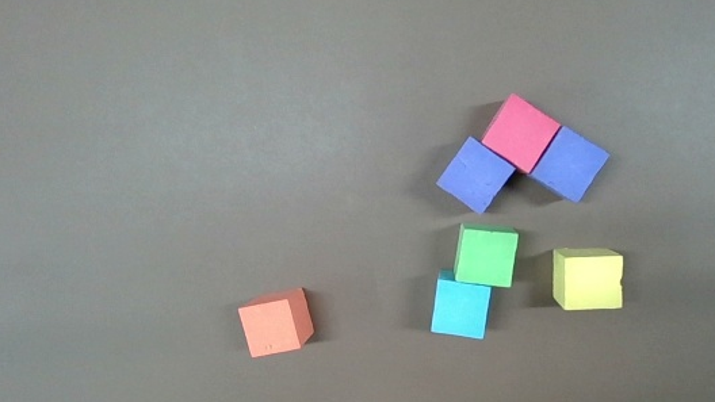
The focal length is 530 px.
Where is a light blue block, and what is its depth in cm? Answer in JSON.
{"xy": [459, 316], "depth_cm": 58.4}
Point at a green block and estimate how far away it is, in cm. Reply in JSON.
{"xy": [486, 248], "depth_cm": 56.8}
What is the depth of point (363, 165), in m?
0.62
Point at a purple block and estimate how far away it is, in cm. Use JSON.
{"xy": [478, 173], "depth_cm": 55.6}
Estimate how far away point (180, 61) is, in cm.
60.7
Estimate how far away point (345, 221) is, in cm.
63.1
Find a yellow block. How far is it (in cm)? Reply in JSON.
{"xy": [587, 282], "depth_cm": 56.9}
